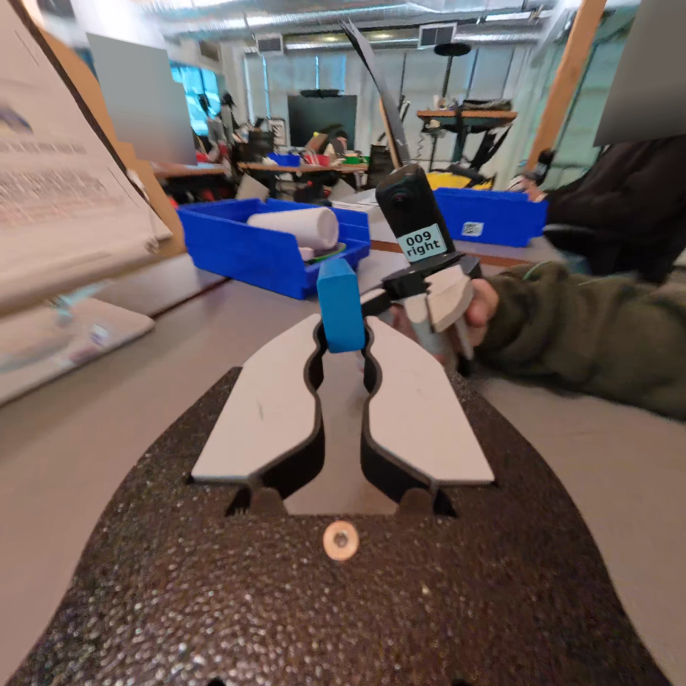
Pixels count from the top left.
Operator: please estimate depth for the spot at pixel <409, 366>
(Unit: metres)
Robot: 0.094 metres
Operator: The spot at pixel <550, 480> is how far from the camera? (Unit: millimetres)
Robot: 62 millimetres
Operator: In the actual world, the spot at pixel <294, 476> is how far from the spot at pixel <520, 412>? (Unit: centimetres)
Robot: 26.5 centimetres
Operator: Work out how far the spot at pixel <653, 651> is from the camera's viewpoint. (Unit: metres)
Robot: 0.137 metres
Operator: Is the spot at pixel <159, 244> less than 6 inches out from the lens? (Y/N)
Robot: N
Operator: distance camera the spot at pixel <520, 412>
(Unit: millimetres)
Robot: 266 millimetres
